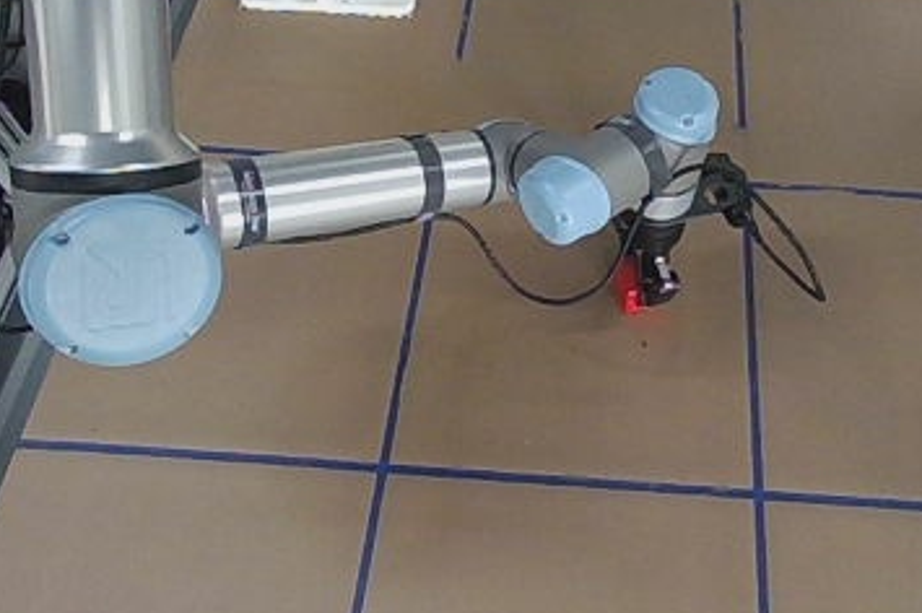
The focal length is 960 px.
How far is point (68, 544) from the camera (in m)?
0.980
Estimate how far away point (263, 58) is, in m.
1.362
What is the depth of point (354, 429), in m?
1.049
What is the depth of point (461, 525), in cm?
98.8
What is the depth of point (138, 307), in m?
0.606
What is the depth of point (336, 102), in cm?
131.9
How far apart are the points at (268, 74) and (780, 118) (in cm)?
71.4
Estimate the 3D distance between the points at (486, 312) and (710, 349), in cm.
26.3
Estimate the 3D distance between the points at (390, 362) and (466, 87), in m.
0.423
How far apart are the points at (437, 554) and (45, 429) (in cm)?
45.7
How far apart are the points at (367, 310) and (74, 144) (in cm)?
56.7
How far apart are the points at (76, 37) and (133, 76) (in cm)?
3.9
